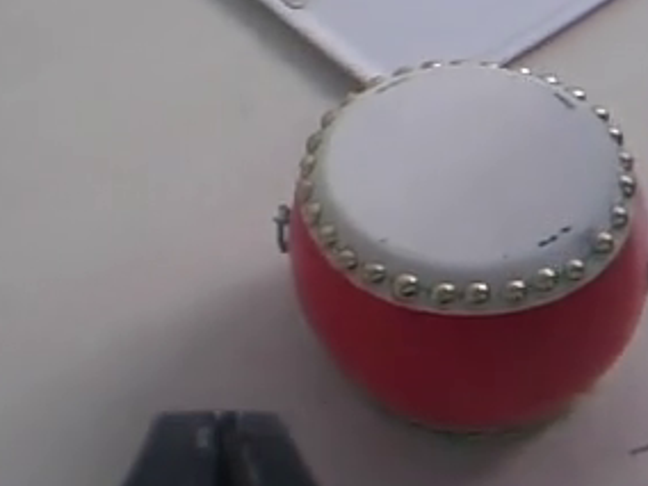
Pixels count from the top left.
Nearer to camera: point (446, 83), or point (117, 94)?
Point (446, 83).

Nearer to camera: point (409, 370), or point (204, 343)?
Point (409, 370).

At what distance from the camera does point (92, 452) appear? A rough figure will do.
48 cm.

